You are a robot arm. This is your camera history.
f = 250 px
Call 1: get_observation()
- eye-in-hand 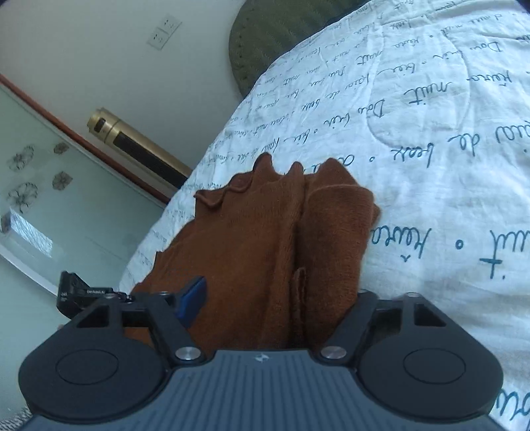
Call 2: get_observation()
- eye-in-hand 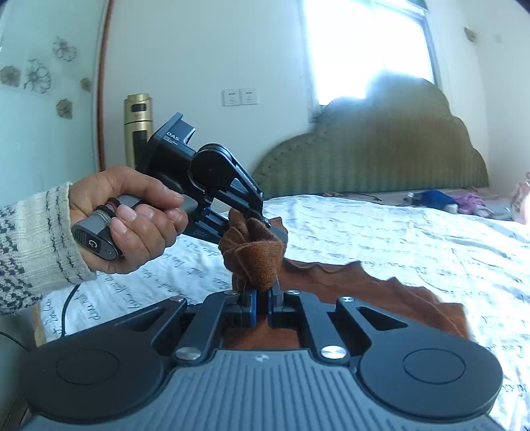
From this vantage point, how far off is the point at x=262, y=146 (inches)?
49.3 inches
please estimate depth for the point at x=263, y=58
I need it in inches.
44.7 inches
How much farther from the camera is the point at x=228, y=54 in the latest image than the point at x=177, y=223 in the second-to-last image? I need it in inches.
24.1 inches
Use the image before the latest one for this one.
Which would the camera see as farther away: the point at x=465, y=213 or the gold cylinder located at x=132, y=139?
the gold cylinder located at x=132, y=139
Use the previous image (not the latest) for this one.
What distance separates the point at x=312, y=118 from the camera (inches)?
11.4 inches
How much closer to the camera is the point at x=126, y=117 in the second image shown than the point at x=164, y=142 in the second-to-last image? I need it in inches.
11.9 inches
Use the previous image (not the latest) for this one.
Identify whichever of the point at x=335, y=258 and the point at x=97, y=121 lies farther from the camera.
the point at x=97, y=121
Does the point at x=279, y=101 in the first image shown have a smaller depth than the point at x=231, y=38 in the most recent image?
yes
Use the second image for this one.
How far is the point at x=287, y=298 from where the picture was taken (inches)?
4.1 inches
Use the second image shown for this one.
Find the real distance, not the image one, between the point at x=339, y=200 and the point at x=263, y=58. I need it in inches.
35.8 inches
